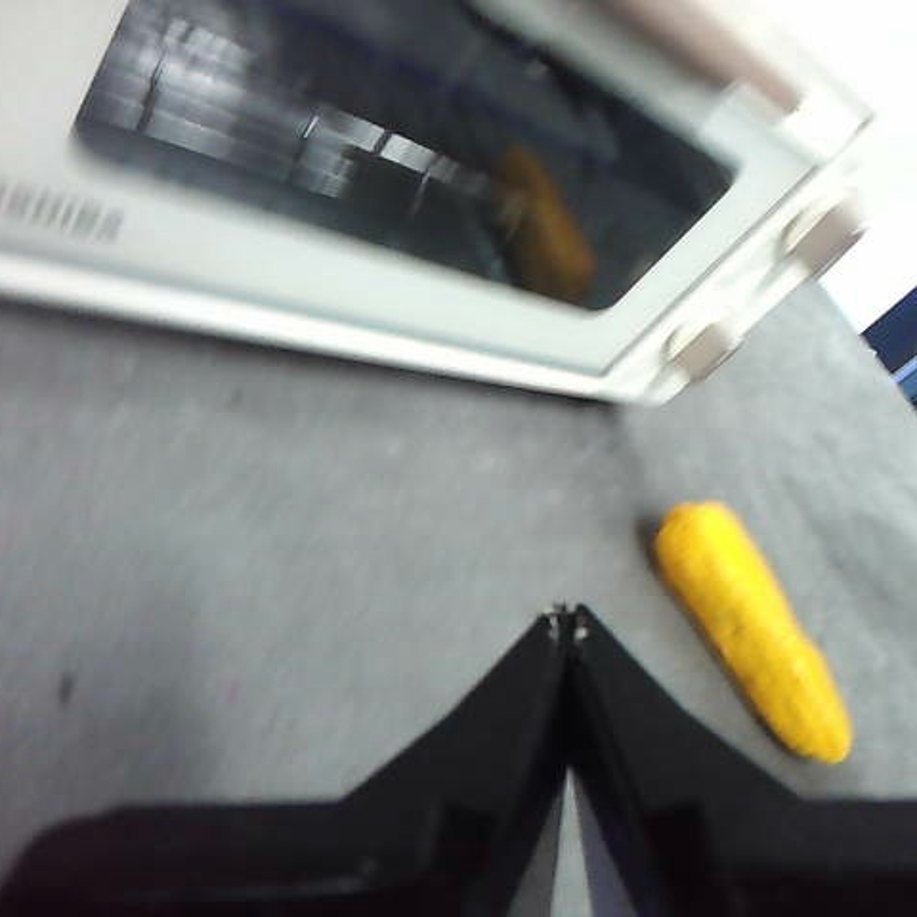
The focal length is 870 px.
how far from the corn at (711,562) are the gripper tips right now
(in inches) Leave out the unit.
11.5
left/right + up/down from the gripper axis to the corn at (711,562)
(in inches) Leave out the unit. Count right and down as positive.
[2.6, 4.6]
